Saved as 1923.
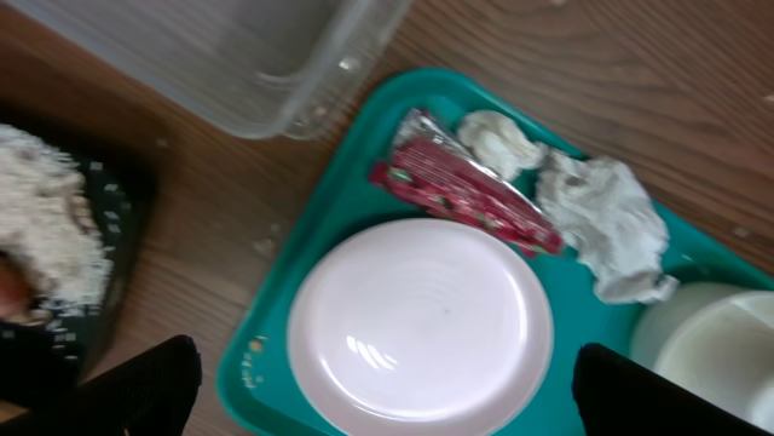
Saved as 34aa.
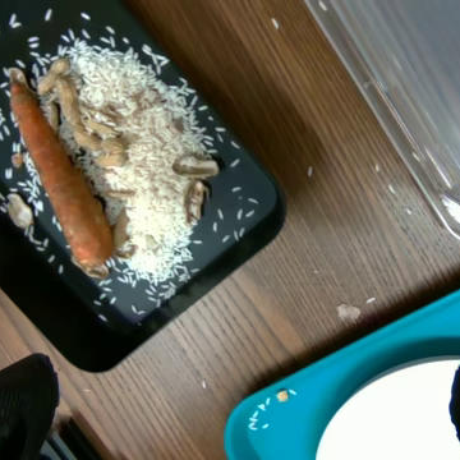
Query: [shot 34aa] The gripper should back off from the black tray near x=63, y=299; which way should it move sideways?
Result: right
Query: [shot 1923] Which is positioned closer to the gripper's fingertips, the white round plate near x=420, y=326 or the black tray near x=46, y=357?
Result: the white round plate
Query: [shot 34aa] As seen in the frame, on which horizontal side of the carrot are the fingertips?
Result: right
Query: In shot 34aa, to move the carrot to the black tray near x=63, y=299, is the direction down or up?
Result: down
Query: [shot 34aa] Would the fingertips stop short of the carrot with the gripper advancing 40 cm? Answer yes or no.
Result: no
